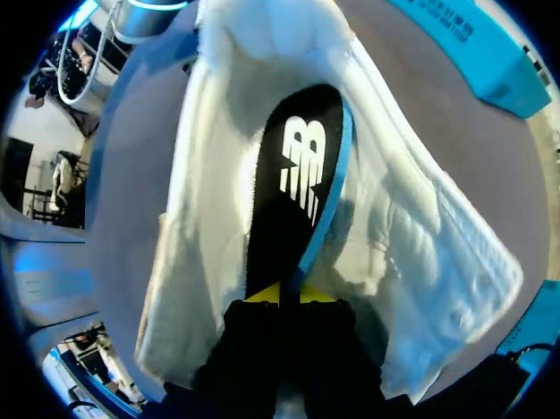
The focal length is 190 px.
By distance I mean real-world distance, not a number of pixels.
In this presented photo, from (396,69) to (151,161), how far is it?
29.2 cm

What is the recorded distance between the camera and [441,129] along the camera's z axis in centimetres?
12.6

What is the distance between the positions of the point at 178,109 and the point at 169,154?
0.057m

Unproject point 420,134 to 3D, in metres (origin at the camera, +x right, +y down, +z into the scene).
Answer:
(0.130, -0.072, 0.130)

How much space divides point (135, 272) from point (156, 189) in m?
0.096

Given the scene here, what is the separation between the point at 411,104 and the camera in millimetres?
133

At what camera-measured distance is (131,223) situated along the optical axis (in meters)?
0.161

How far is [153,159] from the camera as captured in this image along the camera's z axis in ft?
0.541

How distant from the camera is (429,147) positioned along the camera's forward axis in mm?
127

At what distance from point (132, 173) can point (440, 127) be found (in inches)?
13.45

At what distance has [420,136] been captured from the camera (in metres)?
0.130

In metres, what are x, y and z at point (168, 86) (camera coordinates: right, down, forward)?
(-0.151, -0.164, 0.178)

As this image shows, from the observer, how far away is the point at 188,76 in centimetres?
17.0

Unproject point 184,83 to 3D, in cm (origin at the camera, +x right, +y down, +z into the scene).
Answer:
(-12.1, -15.6, 17.3)

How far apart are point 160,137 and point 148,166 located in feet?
0.114

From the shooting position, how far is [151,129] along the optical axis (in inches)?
6.75

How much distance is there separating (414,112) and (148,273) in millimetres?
313

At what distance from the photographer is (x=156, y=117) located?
0.173 meters
